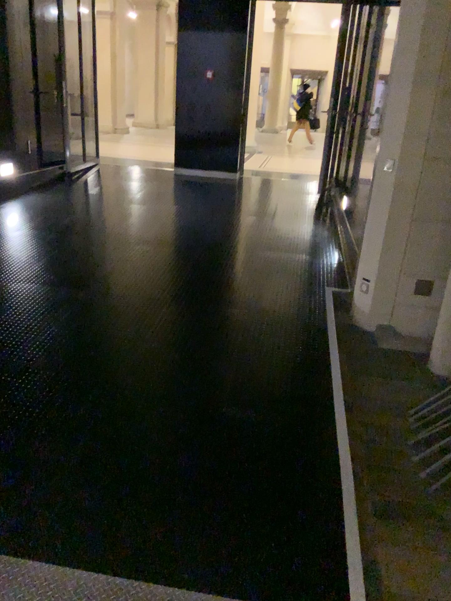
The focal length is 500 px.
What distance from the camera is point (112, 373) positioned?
277cm

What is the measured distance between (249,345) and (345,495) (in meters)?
1.25

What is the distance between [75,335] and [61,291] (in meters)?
0.73

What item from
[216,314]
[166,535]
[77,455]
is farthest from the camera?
[216,314]

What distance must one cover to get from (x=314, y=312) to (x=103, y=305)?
1.53 m

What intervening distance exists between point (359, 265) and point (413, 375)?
948 millimetres

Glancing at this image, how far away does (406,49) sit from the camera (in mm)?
3201

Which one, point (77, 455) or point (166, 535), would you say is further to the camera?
point (77, 455)

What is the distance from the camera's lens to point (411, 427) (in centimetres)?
258

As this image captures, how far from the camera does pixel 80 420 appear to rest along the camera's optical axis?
2.39m

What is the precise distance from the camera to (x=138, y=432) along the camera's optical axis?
233 cm

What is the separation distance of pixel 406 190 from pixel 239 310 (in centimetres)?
140

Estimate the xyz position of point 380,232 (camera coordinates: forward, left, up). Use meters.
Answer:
(3.49, -1.09, 0.43)

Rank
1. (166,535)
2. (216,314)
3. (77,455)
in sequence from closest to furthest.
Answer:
(166,535) → (77,455) → (216,314)

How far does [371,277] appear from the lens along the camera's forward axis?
3604 mm

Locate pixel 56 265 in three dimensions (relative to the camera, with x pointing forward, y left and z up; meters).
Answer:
(4.20, 1.41, 0.24)

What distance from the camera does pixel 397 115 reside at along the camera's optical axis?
3322 millimetres

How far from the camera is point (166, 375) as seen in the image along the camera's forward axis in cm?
278

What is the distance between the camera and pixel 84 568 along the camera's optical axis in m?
1.71

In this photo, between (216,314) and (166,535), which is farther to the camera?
(216,314)

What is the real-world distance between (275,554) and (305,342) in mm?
1615

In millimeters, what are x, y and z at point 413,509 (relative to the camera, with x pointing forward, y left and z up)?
(2055, -776, -887)
